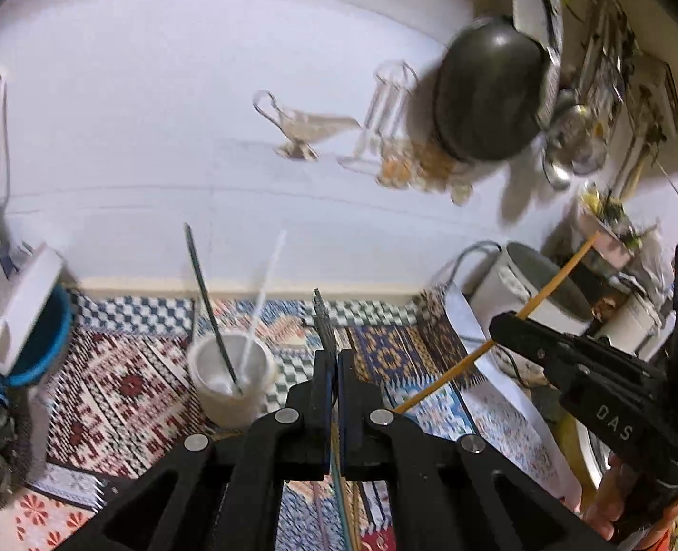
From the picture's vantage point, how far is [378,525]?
24.4cm

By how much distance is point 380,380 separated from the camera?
42.0 centimetres

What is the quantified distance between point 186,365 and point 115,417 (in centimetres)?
12.7

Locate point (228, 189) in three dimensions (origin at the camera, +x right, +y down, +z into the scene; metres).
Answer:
(-0.136, -0.107, 0.334)

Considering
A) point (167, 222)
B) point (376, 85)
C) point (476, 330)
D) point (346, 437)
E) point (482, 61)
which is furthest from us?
point (476, 330)

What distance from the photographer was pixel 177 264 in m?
0.377

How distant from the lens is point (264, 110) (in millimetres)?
285

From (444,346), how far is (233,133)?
1.494ft

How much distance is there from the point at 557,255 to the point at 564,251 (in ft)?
0.102

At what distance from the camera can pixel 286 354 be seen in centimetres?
40.9

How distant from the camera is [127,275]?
355mm

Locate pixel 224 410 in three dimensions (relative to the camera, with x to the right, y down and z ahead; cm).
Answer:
(-11.7, 13.8, 26.0)

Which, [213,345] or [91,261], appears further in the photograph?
[91,261]

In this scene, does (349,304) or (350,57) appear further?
(349,304)

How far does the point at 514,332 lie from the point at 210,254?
377 mm

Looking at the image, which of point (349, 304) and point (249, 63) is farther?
point (349, 304)

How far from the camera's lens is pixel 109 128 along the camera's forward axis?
22.5 centimetres

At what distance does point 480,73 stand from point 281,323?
0.439 meters

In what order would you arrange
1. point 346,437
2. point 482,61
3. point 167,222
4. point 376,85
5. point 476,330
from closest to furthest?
1. point 346,437
2. point 482,61
3. point 376,85
4. point 167,222
5. point 476,330

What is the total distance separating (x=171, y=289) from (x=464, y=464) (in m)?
0.432

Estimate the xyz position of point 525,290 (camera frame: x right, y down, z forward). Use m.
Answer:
(0.313, 0.023, 0.420)

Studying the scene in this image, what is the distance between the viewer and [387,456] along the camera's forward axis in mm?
67

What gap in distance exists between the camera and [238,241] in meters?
0.387
